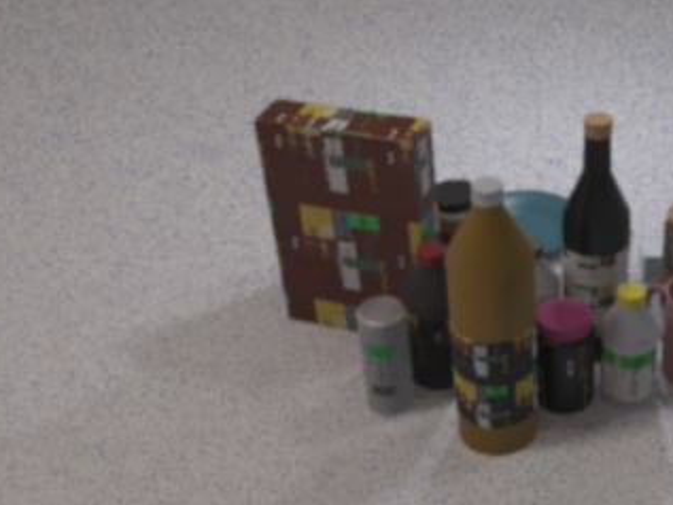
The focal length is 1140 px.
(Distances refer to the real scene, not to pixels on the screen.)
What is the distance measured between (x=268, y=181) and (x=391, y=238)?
0.157 meters

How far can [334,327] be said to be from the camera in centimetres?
142.1

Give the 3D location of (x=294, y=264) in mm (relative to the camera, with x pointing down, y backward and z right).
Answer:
(14, -1390, -49)

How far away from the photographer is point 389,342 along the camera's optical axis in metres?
1.213

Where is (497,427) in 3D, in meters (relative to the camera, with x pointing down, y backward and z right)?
(0.183, -1.179, 0.167)

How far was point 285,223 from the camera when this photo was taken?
1359 millimetres

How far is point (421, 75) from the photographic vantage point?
6.511 feet

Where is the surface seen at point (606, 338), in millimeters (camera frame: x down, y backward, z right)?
(92, -1199, 288)

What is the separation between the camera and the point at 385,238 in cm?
130.3

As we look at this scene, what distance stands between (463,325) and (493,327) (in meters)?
0.032

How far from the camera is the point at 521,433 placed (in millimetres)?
1191

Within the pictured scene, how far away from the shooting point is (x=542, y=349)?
3.924 ft

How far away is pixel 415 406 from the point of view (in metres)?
1.284

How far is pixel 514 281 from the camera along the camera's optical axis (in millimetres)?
1079
